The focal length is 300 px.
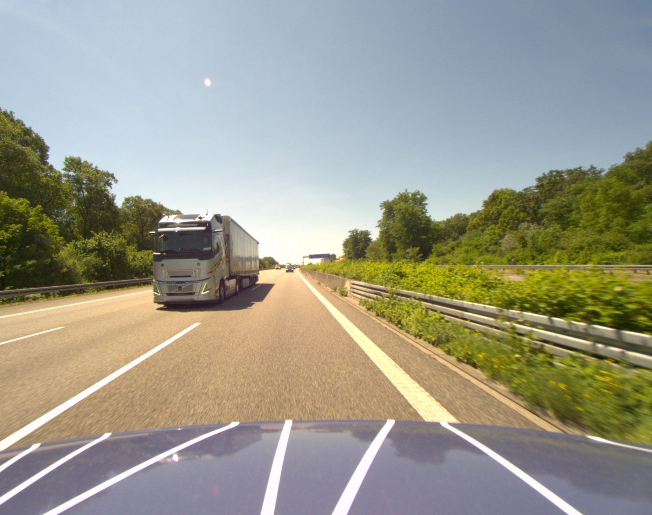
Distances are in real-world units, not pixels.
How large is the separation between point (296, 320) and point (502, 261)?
123ft

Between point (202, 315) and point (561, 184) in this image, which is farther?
point (561, 184)

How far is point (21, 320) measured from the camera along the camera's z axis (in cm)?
923

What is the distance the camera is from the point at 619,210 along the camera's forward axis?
117 ft

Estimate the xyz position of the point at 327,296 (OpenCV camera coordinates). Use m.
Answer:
(-0.03, 1.99, 15.21)

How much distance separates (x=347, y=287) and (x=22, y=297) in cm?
1676

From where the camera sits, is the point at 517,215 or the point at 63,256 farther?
the point at 517,215

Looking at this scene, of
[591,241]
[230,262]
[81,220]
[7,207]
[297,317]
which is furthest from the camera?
[81,220]

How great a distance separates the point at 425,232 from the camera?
83.0m

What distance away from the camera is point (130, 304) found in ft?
43.4

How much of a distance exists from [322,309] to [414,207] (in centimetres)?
6166

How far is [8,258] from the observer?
1706 cm

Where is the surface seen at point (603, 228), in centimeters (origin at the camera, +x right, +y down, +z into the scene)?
(2829, -285, 3534)

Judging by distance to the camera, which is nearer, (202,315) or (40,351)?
(40,351)

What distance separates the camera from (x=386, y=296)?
965 centimetres

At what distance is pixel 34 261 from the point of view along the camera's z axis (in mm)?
17638

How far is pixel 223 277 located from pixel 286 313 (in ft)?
13.2

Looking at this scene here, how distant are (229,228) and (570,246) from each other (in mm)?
34727

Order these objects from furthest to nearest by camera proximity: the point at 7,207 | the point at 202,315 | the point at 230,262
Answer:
the point at 7,207 → the point at 230,262 → the point at 202,315

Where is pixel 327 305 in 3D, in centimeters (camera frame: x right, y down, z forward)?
(0, 194, 1224)

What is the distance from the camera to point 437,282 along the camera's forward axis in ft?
32.9

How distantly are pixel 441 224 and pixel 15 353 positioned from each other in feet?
274

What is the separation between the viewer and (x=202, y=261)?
11.0 m
